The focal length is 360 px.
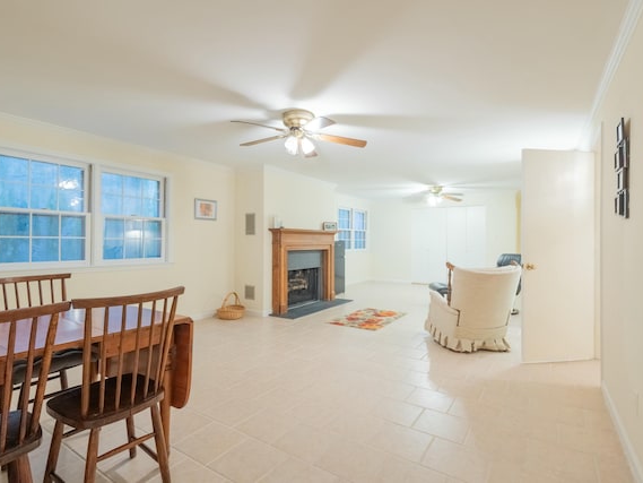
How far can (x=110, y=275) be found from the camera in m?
4.27

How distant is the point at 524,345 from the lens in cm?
341

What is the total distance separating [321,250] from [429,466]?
198 inches

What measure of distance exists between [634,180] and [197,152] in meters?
4.46

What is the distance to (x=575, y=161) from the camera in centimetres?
339

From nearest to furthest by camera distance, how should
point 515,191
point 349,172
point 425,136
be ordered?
1. point 425,136
2. point 349,172
3. point 515,191

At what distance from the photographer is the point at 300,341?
4230 millimetres

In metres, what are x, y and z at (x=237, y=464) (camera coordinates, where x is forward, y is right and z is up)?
(1.94, -0.44, -1.19)

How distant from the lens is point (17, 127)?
353cm

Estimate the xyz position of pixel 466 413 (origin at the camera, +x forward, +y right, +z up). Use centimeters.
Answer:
(246, 100, -118)

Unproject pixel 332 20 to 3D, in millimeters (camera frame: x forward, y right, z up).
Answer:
(1945, 63, 1189)

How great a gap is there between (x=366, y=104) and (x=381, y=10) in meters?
1.21

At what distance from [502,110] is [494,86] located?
55 cm

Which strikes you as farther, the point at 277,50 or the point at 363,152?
the point at 363,152

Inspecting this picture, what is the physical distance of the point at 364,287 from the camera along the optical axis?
8.80m

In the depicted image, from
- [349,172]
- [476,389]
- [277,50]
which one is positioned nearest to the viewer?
[277,50]

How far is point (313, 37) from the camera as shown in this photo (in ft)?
6.89

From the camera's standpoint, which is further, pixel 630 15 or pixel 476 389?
pixel 476 389

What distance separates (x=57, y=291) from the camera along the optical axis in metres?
3.74

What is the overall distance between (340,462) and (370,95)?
100 inches

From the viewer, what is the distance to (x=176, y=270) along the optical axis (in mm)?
5027

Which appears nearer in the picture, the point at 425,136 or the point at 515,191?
the point at 425,136

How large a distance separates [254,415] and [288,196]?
405 cm
